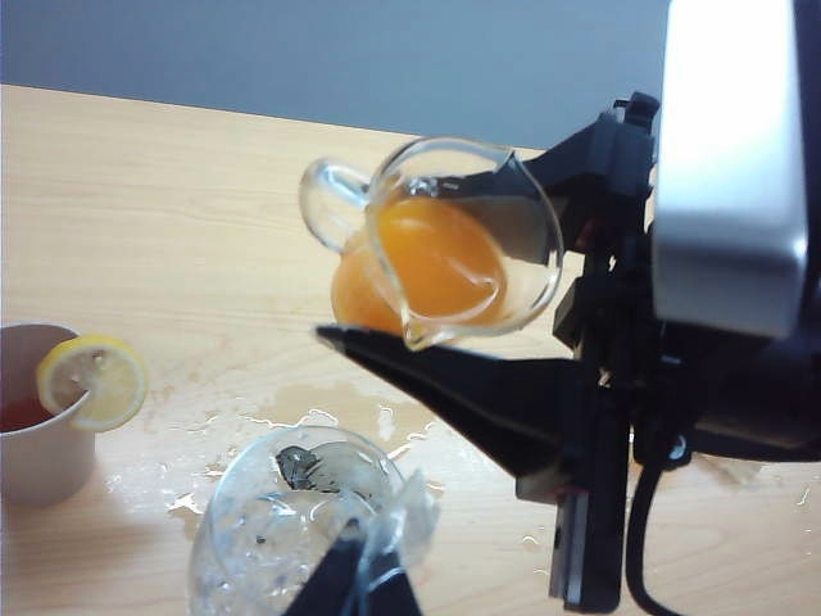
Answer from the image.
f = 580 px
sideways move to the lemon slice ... Left 16cm.
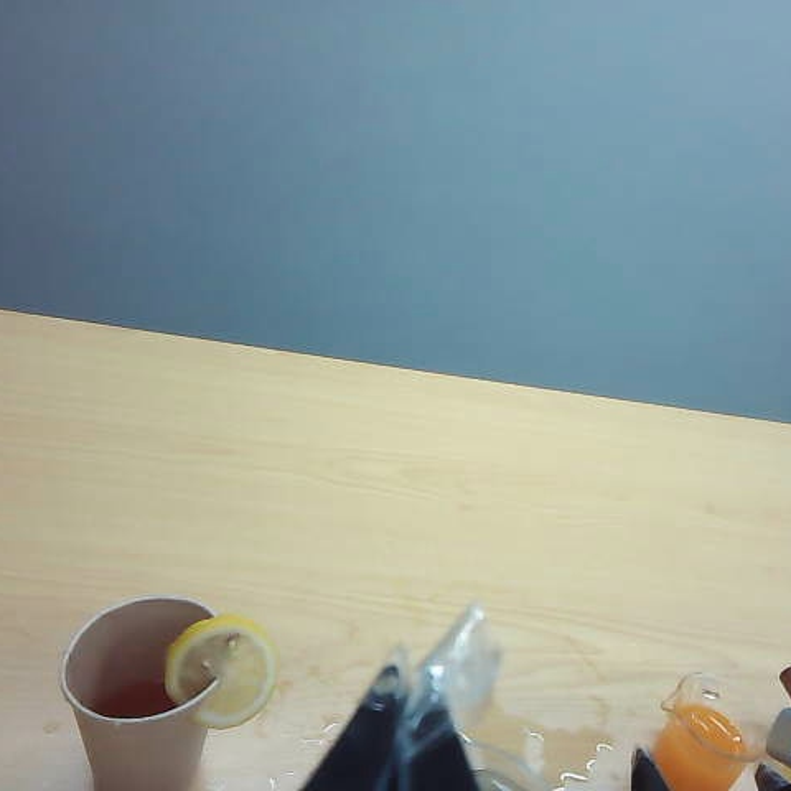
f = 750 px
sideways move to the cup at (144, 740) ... Left 15cm.
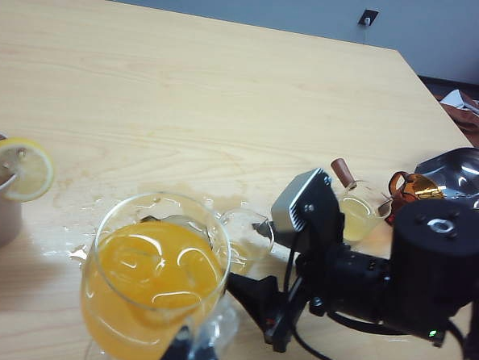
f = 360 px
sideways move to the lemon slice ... Left 16cm.
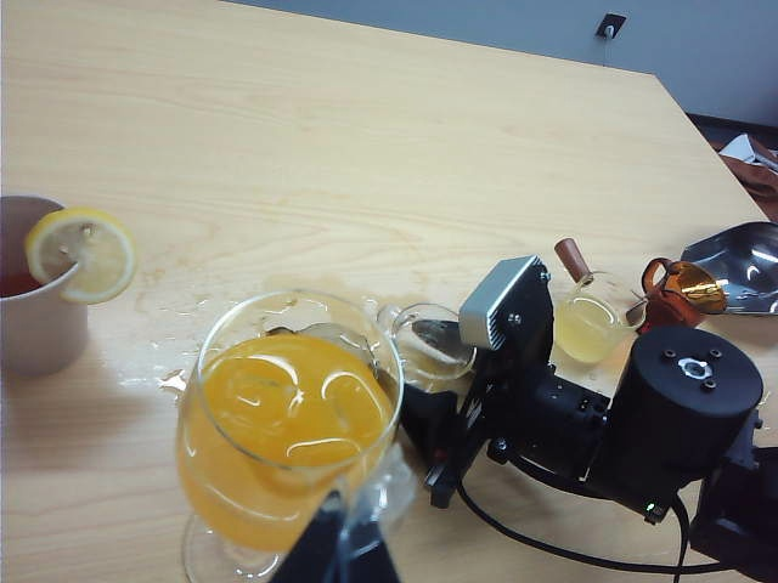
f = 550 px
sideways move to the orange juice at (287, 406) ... Left 3cm.
